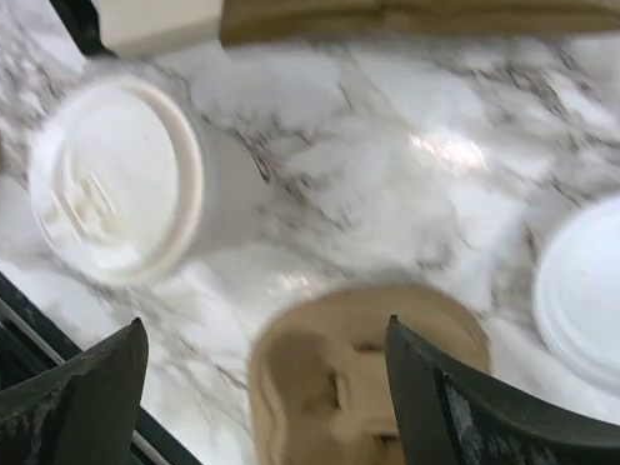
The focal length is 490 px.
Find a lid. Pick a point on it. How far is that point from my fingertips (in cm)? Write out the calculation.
Where the fingertips would meet: at (264, 337), depth ≈ 14.9 cm
Lid: at (608, 289), depth ≈ 22.2 cm
Ahead = object depth − fingertip depth = 22.2 − 14.9 = 7.3 cm
Right of the fingertips ≈ 15.4 cm
Down from the fingertips ≈ -1.2 cm
Total distance = √(ahead² + right² + down²) = √(7.3² + 15.4² + (-1.2)²) = 17.1 cm
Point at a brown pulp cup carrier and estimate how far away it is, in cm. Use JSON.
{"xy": [329, 451], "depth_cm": 24.9}
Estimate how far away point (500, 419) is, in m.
0.07
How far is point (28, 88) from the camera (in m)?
0.37
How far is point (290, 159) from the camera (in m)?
0.30
